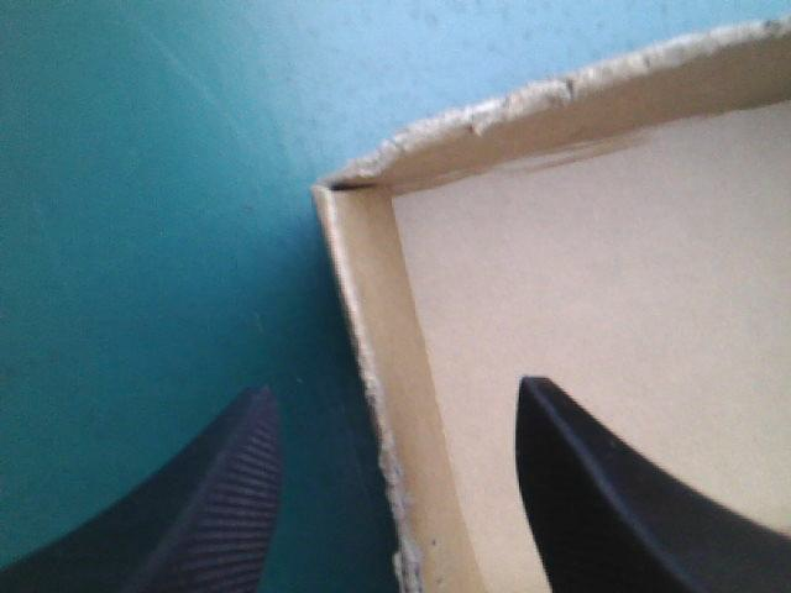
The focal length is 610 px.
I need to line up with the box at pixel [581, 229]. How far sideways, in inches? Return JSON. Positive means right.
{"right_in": 2.8}
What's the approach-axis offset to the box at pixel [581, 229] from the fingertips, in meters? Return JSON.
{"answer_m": 0.122}
